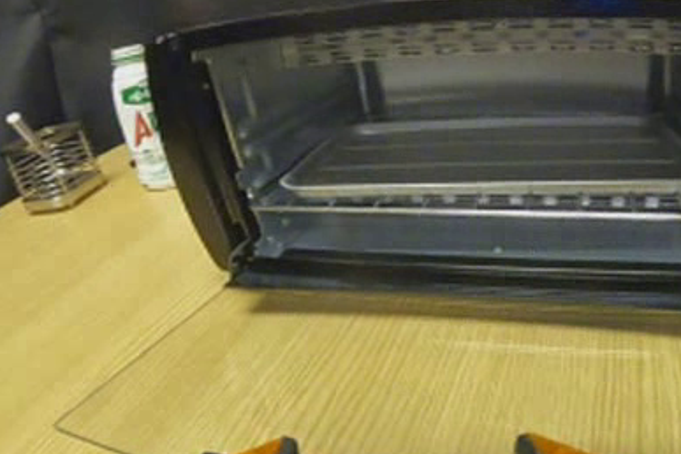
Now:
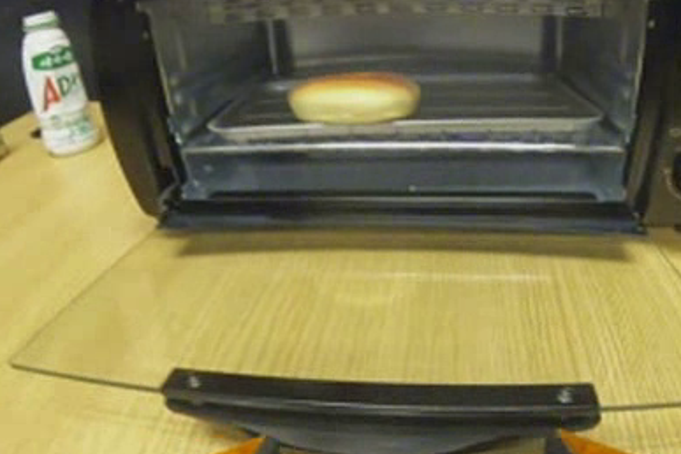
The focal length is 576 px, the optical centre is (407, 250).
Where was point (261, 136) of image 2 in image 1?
[332, 195]
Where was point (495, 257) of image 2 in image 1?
[582, 331]
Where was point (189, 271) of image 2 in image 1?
[257, 333]
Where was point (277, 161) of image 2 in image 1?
[353, 219]
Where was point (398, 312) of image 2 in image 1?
[466, 395]
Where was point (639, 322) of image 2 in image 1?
out of view
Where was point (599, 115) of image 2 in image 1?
out of view
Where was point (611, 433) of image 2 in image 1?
out of view
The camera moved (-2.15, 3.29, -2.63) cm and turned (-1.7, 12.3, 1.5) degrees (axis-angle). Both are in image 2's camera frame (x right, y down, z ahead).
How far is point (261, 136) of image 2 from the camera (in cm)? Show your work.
In image 1: (332, 195)
Lens distortion: too large to triangulate
Estimated depth ≈ 33.6 cm
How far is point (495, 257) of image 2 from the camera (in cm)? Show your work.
In image 1: (582, 331)
Lens distortion: too large to triangulate
Estimated depth ≈ 32.6 cm
